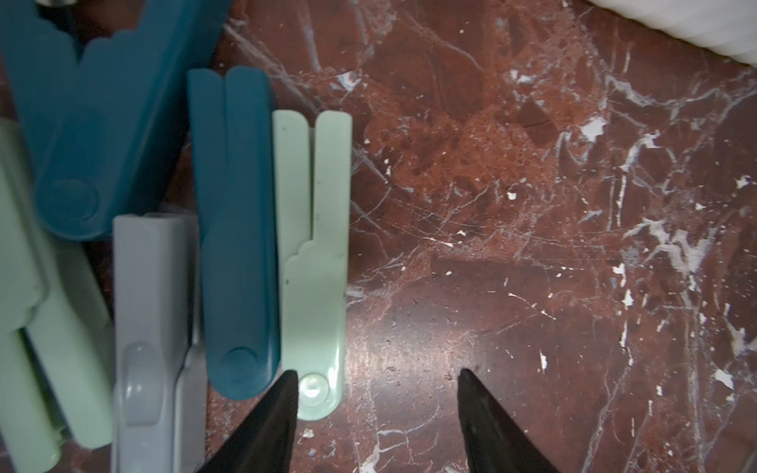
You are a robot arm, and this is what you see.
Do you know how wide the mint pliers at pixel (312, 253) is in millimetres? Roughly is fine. roughly 34 mm
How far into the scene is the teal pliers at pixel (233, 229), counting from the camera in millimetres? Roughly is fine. roughly 121 mm
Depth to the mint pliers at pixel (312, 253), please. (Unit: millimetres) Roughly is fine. roughly 129 mm
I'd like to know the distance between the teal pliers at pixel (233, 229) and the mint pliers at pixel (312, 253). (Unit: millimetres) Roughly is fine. roughly 37 mm
